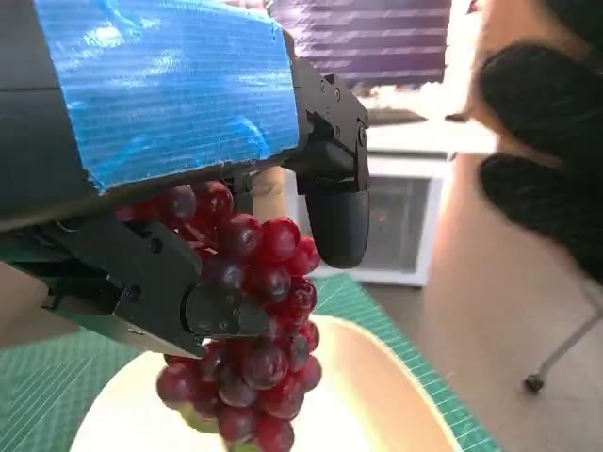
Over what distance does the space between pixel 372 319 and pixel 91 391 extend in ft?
0.94

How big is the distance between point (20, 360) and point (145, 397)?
18.9 cm

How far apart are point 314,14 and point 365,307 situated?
3.324ft

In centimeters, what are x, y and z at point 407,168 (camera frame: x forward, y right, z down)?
(114.0, 33.1, -18.6)

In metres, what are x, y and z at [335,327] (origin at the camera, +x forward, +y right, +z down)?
(0.317, 0.031, 0.085)

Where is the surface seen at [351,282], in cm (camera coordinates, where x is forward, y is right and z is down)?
(48.8, 6.8, 7.1)

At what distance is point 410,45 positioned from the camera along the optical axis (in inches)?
44.69

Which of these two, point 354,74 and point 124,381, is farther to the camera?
point 354,74

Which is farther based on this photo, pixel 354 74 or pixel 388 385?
pixel 354 74

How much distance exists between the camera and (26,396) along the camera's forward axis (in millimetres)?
323

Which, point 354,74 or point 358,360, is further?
point 354,74

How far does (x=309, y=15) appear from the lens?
1.12m

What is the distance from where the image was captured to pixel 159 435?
0.27m

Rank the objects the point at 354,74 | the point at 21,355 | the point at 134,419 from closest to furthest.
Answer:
the point at 134,419
the point at 21,355
the point at 354,74

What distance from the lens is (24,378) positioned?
13.47 inches

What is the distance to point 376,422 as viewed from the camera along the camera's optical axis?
0.27 m

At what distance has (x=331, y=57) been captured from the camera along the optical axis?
3.872 feet

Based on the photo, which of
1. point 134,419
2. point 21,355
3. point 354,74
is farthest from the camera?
point 354,74

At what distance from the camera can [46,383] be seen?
1.101 ft

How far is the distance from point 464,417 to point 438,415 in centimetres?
7.1

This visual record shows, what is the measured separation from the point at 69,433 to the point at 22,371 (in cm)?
10.3

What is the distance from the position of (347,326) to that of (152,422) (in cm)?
16.5

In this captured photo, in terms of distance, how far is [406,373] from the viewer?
272 millimetres
